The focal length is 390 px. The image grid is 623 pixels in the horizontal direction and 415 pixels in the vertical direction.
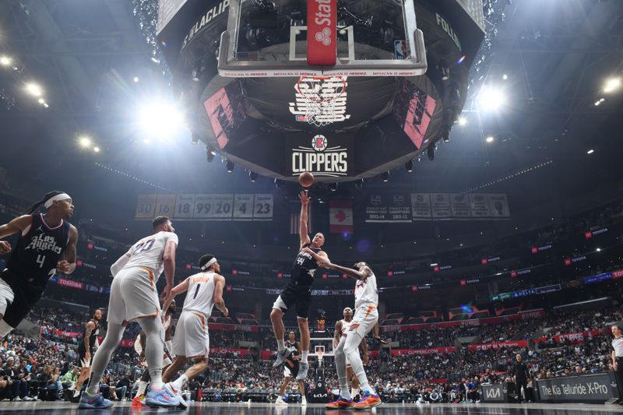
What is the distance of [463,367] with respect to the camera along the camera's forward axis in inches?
1108

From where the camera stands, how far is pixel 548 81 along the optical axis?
19484mm

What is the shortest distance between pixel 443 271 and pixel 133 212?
30.2 meters

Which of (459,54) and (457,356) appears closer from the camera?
(459,54)

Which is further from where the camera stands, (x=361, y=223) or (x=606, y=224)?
(x=361, y=223)

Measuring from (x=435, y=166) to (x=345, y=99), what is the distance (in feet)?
72.2

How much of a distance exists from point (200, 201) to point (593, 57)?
23626 millimetres

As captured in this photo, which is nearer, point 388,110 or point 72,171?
point 388,110

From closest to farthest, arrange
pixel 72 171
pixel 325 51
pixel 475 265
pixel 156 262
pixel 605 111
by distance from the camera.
pixel 156 262 → pixel 325 51 → pixel 605 111 → pixel 72 171 → pixel 475 265

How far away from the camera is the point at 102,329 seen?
29969mm

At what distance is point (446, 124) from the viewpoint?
9.02 m

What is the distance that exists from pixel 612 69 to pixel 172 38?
1955 centimetres

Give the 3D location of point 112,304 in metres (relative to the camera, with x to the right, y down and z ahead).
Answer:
(-2.15, 1.04, 4.23)

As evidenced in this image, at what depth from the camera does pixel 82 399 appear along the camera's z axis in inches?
165

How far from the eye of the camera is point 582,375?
10477 millimetres

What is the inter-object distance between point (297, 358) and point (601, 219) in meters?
31.1

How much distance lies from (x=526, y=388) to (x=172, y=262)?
1309 cm

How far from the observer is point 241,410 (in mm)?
5543

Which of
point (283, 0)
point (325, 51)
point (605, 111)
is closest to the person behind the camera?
point (325, 51)

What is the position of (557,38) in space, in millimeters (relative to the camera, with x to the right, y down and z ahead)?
(10308, -7090, 16438)

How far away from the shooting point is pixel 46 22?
15.5 metres

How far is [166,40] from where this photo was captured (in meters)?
8.34

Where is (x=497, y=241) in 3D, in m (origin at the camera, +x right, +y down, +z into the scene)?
(17.45, 3.22, 36.81)
